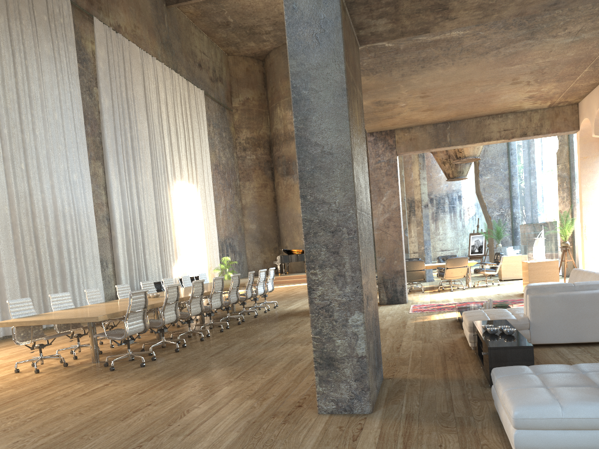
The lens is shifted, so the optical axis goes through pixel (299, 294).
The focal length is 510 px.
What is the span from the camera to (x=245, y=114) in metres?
26.4

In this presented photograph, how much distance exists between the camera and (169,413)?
181 inches

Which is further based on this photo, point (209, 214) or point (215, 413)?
point (209, 214)

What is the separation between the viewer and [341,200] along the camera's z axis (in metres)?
4.01

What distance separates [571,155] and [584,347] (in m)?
17.9

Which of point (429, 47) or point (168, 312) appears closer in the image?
point (429, 47)

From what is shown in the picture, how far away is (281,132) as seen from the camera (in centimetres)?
2598

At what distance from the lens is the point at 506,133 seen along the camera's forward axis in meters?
10.7

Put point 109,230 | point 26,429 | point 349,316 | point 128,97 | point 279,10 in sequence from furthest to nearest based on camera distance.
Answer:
point 279,10 → point 128,97 → point 109,230 → point 26,429 → point 349,316

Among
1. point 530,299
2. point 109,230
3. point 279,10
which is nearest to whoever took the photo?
point 530,299

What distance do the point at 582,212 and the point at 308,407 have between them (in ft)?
29.0

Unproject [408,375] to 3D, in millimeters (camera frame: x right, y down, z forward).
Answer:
(1102, 829, 5219)

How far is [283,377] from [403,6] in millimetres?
3681

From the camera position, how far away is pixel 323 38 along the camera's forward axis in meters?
3.93

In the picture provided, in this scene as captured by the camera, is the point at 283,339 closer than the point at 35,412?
No

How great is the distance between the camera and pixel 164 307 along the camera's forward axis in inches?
302

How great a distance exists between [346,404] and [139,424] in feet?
5.75

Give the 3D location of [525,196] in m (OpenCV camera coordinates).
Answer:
(18.45, -7.94, 41.94)

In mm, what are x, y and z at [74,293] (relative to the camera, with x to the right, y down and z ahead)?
(-5847, -5, 13363)

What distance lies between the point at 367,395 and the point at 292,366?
81.2 inches

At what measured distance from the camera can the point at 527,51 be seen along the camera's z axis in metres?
7.14

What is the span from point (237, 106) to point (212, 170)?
17.0ft

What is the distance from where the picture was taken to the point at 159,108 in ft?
60.6
